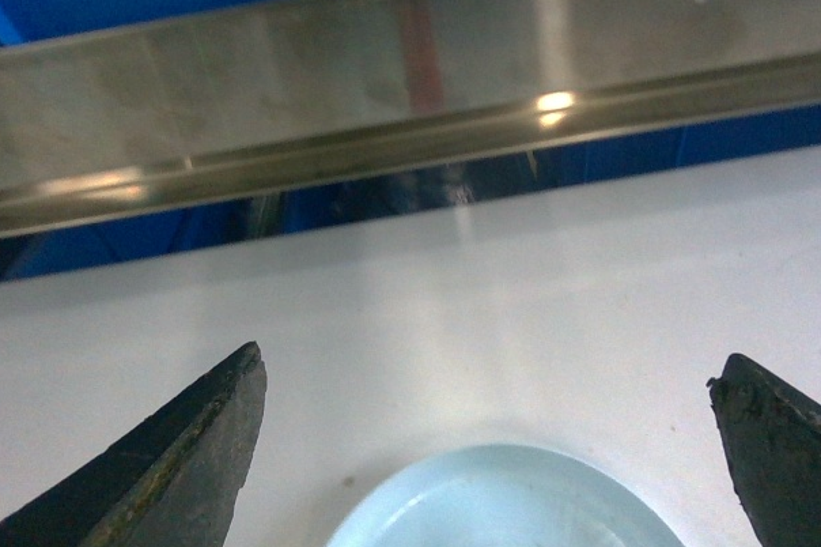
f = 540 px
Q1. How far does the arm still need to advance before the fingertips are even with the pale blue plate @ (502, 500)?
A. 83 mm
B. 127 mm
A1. A

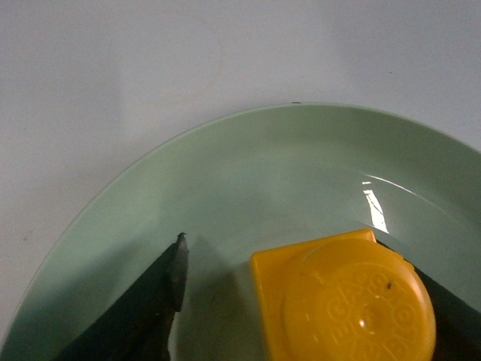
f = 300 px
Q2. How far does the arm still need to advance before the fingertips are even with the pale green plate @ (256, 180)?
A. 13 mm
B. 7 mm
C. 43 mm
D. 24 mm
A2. D

